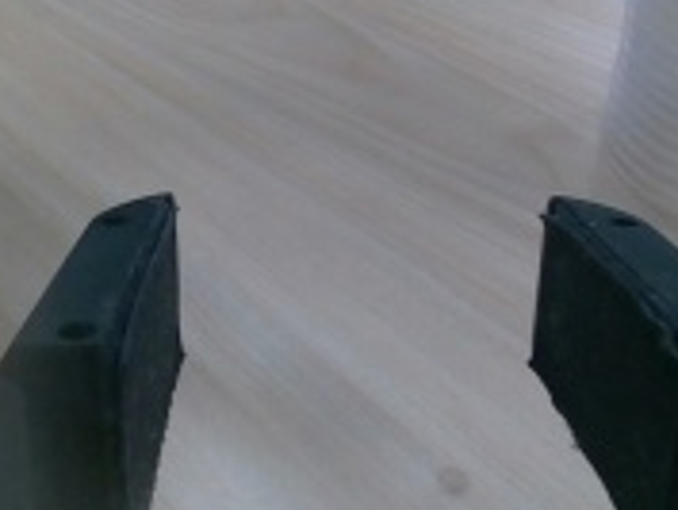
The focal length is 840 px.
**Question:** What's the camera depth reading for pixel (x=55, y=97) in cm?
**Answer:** 27.4 centimeters

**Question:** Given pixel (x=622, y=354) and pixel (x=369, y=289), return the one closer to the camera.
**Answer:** pixel (x=622, y=354)

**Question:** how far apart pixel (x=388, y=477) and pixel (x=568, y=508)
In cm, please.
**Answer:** 3.4 centimeters

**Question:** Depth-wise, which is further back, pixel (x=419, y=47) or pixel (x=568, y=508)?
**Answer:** pixel (x=419, y=47)

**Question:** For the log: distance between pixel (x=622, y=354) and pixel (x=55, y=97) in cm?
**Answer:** 23.4 centimeters

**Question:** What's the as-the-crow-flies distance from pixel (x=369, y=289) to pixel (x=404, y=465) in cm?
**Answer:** 4.8 centimeters

